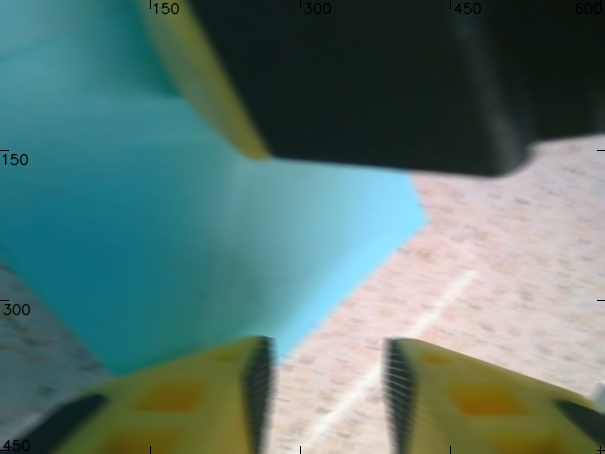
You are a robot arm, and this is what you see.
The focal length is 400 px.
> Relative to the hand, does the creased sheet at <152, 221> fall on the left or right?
left
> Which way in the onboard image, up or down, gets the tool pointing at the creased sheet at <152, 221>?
up
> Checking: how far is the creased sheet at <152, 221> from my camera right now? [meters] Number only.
0.089
